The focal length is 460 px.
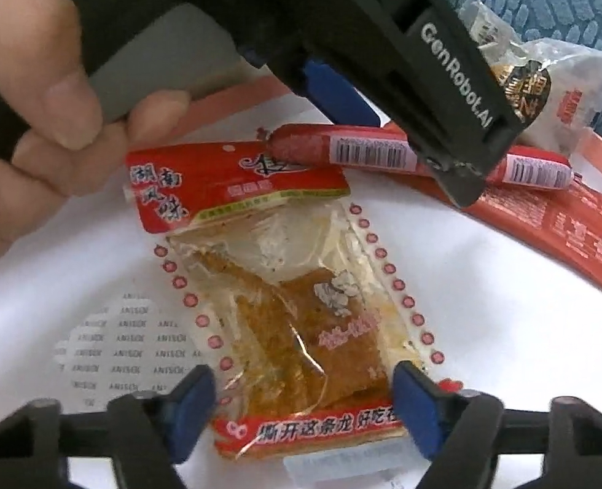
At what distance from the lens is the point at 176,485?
0.198 ft

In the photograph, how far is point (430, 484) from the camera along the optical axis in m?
0.06

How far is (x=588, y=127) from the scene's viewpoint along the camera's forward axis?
19.6cm

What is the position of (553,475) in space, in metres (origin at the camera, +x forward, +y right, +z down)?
(0.057, 0.040, 0.036)

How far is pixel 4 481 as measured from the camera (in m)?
0.05

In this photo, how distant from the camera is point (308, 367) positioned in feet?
0.46

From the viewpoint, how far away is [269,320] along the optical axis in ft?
0.47

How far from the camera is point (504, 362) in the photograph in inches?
6.84

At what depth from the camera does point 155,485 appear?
6.0cm

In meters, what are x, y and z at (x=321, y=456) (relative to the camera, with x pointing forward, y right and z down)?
(0.133, 0.007, 0.067)

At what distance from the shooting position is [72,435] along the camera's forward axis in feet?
0.24
